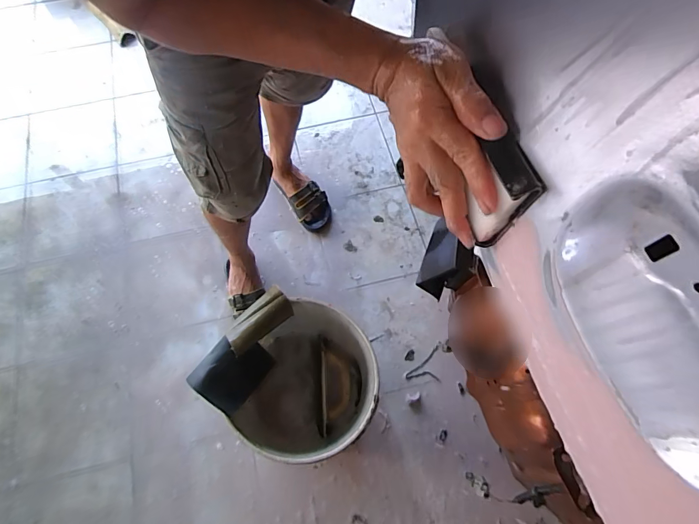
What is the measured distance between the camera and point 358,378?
3.044 ft

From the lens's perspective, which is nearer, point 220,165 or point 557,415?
point 557,415

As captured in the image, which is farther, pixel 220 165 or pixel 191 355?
pixel 191 355

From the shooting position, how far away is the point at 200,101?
1.758ft

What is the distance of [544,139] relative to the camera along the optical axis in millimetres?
277

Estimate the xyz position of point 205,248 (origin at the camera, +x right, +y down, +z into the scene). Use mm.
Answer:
(-437, -42, 1149)

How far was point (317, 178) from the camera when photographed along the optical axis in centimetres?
127.2

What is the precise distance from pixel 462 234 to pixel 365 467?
81.3cm

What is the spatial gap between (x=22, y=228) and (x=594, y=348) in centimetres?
150.9

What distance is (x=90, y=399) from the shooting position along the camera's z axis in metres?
0.98

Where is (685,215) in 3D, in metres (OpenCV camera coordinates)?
(0.169, -0.024, 0.212)

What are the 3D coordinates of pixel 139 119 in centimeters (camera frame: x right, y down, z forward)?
(-72.5, -48.8, 129.2)

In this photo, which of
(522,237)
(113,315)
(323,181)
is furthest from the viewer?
(323,181)

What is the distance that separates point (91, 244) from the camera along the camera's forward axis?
3.715 ft

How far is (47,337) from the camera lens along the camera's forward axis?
103.8 cm

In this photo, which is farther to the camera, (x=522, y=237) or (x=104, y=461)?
(x=104, y=461)

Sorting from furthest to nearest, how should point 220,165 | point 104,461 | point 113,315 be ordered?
1. point 113,315
2. point 104,461
3. point 220,165

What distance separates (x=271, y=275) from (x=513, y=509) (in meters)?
0.83

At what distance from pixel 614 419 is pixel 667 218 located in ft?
0.43

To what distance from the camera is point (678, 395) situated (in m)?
0.23

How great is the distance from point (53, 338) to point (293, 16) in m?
1.14

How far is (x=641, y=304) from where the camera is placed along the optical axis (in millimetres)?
246

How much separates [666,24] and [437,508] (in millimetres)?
1017
